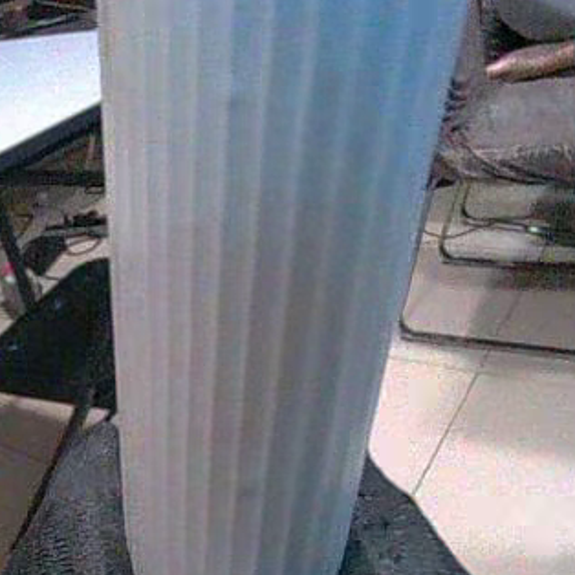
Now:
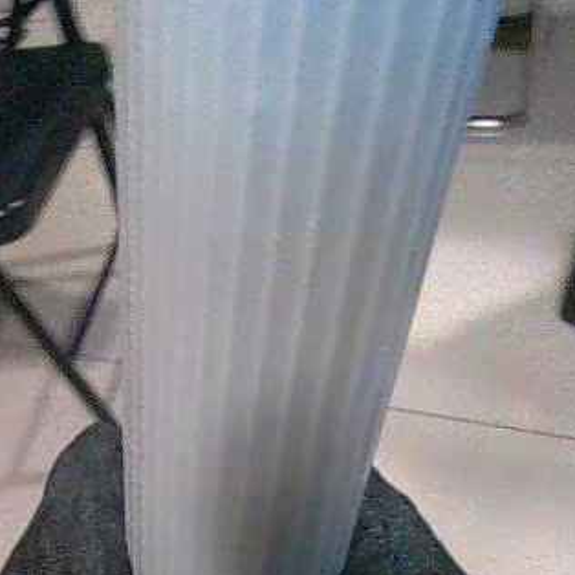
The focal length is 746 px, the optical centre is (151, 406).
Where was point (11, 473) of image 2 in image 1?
out of view
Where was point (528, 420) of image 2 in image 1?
out of view
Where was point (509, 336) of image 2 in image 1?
out of view
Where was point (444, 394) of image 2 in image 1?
out of view
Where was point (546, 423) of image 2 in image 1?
out of view
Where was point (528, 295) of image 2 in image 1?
out of view
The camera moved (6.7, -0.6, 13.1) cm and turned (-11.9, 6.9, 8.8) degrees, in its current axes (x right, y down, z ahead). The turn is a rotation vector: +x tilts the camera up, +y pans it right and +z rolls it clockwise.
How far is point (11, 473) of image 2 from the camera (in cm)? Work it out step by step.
Same point in image 1: out of view, so can't triangulate
Depth ≈ 93.3 cm
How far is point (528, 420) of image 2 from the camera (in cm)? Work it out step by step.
Same point in image 1: out of view, so can't triangulate
Depth ≈ 84.5 cm
